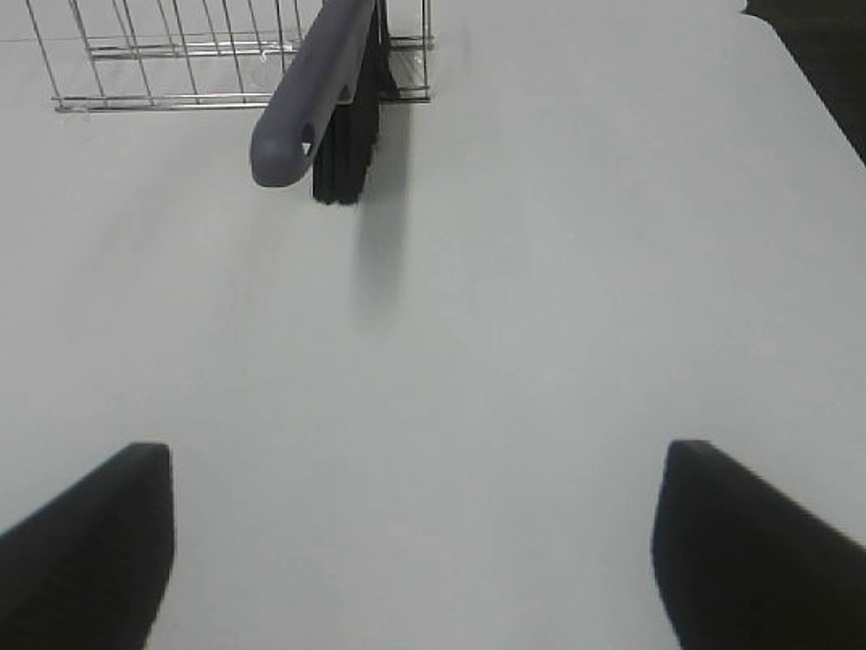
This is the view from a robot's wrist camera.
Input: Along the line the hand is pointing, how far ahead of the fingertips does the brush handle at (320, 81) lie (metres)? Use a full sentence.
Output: The along-axis distance from the fingertips to the brush handle at (320, 81) works out to 0.357 m.
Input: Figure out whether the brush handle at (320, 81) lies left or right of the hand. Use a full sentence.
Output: The brush handle at (320, 81) lies to the gripper's left.
